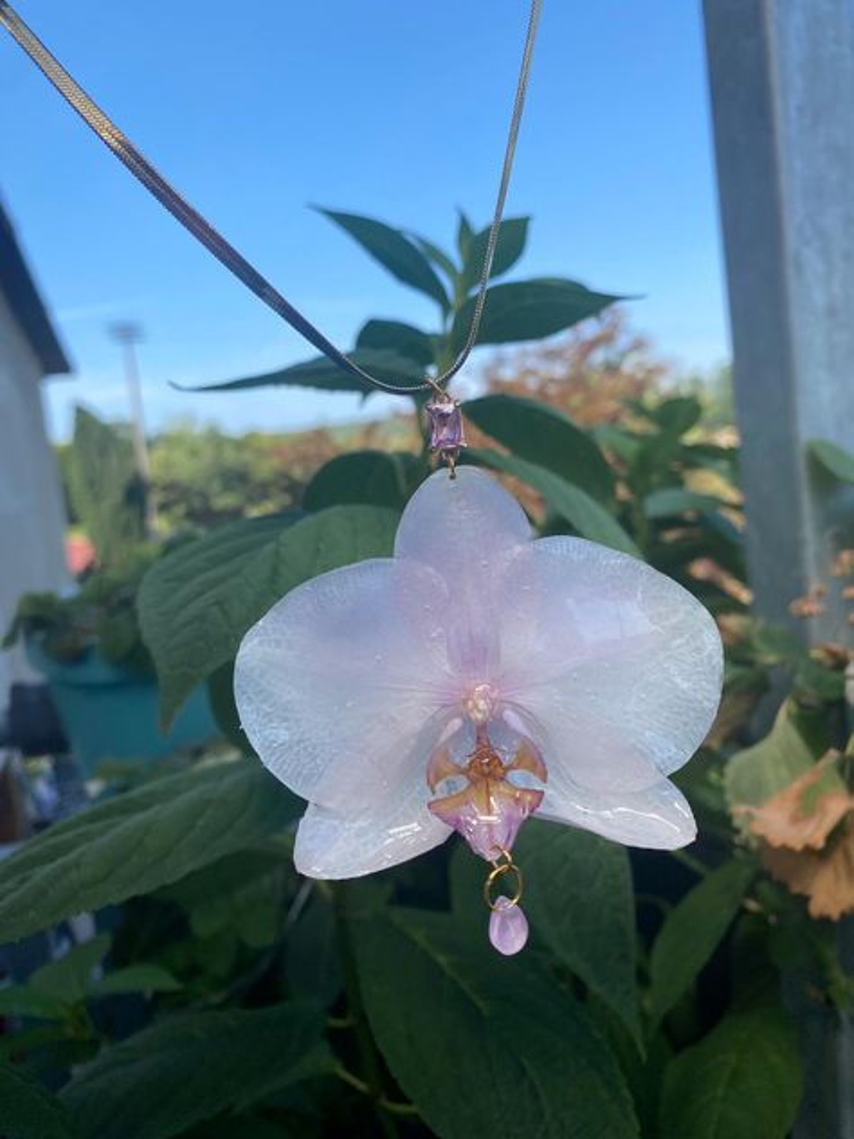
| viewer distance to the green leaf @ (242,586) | 0.339m. |
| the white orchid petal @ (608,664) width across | 0.048m. |
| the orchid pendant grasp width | 0.087m. |
